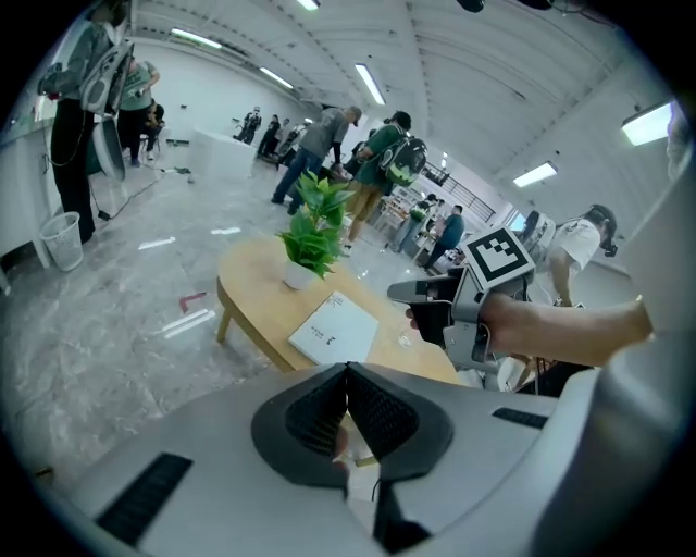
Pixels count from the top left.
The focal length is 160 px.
less depth (the spot at pixel <345, 358> vs the spot at pixel <388, 246>): The spot at pixel <345, 358>
depth of the spot at pixel <479, 165>: 2.7m
farther object (the spot at pixel <224, 246> | the spot at pixel <470, 160>): The spot at pixel <470, 160>
